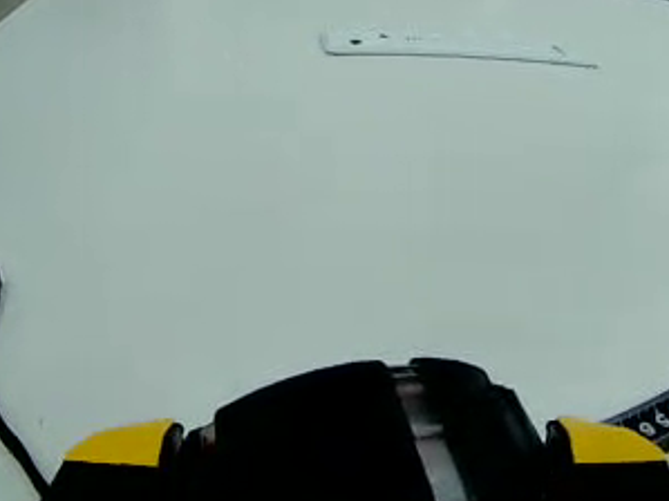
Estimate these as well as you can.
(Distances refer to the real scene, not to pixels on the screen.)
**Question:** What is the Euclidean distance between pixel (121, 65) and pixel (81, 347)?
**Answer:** Roughly 28.5 cm

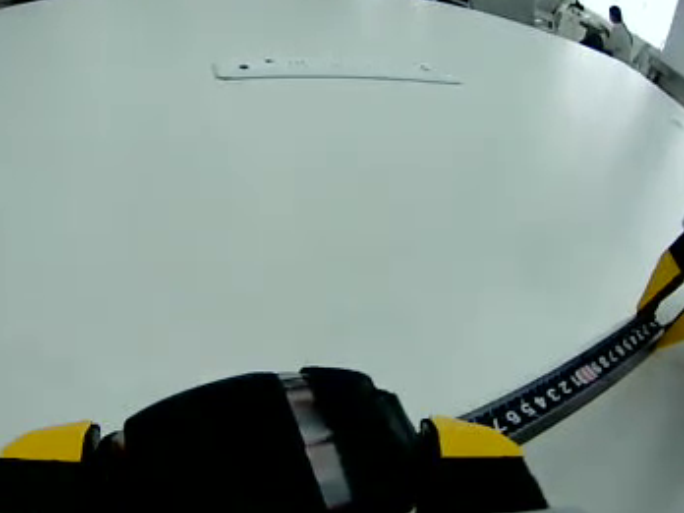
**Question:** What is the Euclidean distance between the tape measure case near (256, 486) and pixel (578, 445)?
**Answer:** Roughly 18.0 cm

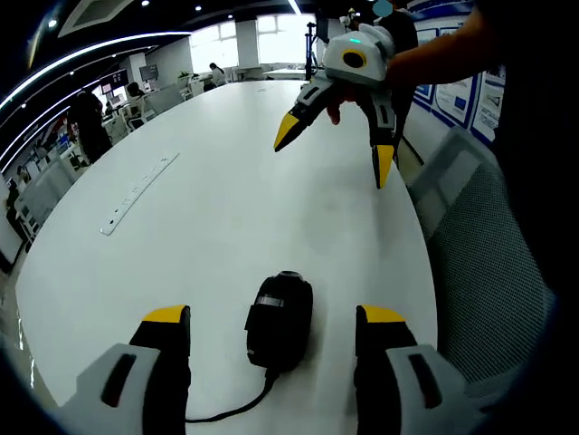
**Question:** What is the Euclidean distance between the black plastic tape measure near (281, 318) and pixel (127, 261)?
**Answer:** Roughly 27.7 cm

